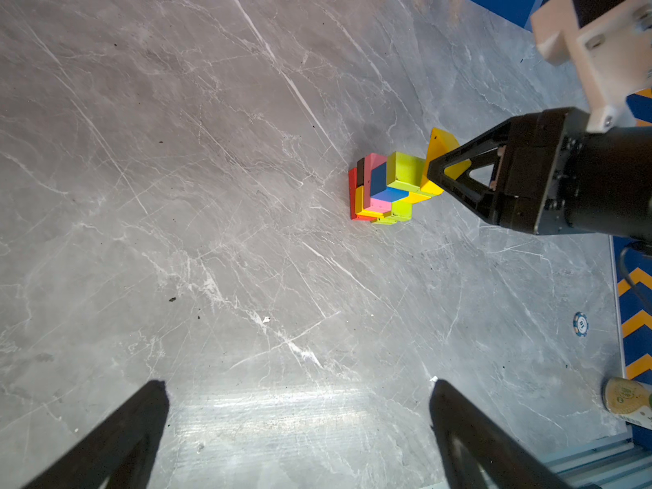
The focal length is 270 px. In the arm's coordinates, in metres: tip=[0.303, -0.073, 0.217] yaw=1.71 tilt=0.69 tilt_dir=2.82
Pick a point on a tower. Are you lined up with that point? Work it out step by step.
Tower: at (387, 190)
Spot straight below the gripper: (227, 320)
Gap right in the picture ~ 0.147 m
Gap up in the picture ~ 0.123 m
Picture right, in the arm's axes = (cos(yaw), sin(yaw)) = (cos(1.71), sin(1.71)) = (-0.139, 0.990)
Picture up, in the arm's axes = (-sin(yaw), cos(yaw)) = (-0.990, -0.139)
Move = gap right * picture right + gap up * picture up = 0.147 * (-0.139, 0.990) + 0.123 * (-0.990, -0.139) = (-0.142, 0.128) m
Target = tip + move = (0.303, -0.073) + (-0.142, 0.128) = (0.161, 0.055) m
Length of the move = sqrt((-0.142)**2 + 0.128**2) = 0.191 m
Lined up (within 0.02 m)? 0.191 >= 0.02, so no
